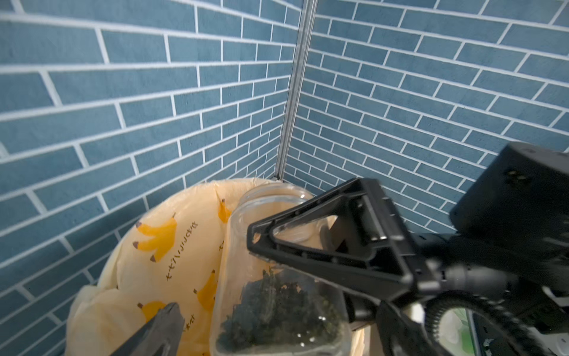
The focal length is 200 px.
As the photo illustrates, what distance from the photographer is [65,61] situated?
0.231 metres

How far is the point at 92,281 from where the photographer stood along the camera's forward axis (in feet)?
1.211

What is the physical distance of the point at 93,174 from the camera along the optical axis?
0.303 meters

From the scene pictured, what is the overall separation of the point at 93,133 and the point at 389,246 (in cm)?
38.0

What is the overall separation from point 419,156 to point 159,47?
2.413 feet

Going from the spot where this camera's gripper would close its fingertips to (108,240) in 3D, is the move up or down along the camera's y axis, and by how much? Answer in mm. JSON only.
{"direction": "down", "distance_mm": 34}

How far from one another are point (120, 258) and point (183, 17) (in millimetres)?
348

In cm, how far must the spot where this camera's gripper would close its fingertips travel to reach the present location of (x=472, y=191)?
14.4

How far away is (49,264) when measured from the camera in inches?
11.79

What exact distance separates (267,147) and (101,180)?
542 mm

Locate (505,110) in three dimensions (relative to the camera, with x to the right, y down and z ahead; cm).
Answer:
(58.6, -19.5, 51.4)

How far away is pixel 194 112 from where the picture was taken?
41.8 cm

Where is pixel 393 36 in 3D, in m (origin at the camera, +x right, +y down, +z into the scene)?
(0.326, -0.408, 0.564)

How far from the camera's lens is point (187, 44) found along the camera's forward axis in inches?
13.59

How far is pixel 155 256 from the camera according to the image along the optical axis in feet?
0.778

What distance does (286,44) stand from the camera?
23.96 inches

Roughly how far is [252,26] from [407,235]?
531mm

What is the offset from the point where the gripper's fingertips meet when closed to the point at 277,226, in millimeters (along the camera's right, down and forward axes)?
(-1, -31, 21)

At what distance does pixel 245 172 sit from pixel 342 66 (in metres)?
0.462

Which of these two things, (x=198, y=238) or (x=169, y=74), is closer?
(x=198, y=238)

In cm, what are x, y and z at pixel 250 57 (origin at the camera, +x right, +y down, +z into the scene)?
(-6.9, -31.1, 49.7)

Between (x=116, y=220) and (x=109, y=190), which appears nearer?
(x=109, y=190)

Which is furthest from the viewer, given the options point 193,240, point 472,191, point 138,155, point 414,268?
point 138,155

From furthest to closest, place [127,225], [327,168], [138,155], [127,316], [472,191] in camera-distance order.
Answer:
[327,168] → [127,225] → [138,155] → [127,316] → [472,191]

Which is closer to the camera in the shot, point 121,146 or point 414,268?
point 414,268

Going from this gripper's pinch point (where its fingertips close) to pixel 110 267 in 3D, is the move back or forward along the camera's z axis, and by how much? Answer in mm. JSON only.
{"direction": "forward", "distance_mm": 95}

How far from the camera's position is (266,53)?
1.787ft
